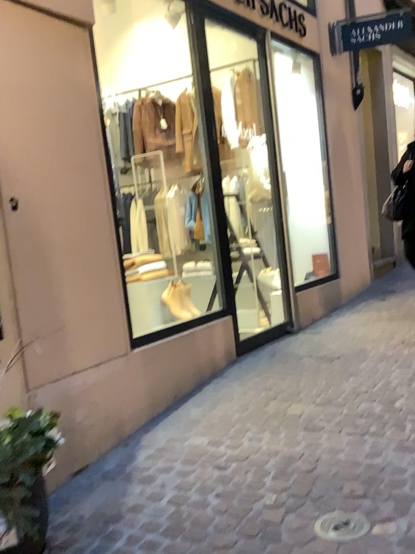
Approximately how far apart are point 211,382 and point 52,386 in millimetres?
1348

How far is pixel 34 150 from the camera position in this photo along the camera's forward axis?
310 centimetres

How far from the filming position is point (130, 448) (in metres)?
3.36

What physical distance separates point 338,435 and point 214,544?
1046 millimetres

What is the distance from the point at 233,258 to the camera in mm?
4781

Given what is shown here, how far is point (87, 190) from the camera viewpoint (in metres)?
3.41

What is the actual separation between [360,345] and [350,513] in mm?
2366

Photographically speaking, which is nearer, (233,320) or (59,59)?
(59,59)

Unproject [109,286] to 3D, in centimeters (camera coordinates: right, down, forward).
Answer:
(-52, 5, 349)

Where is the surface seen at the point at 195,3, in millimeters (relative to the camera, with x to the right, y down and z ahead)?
(-79, -1864, 4556)

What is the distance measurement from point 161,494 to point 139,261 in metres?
2.04

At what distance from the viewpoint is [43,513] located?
7.71 ft

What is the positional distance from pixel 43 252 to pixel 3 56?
876 mm

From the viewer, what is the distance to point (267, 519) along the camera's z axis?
251cm

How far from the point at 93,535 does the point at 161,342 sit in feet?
4.97

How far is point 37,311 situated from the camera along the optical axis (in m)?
3.07

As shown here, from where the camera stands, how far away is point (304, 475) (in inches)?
111

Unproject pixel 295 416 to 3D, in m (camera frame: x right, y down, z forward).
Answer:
(0.47, 0.76, 3.51)

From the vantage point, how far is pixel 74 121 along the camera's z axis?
3.37 metres
